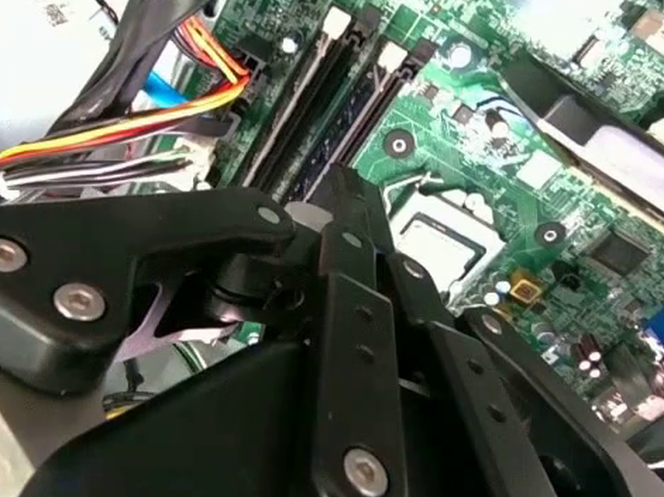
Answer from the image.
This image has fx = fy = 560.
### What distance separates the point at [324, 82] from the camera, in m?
It's roughly 0.192 m from the lens.

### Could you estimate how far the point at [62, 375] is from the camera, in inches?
About 2.7 in from the camera.

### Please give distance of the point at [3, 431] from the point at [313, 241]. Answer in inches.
My estimate is 3.0 in.

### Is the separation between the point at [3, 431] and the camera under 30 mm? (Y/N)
N

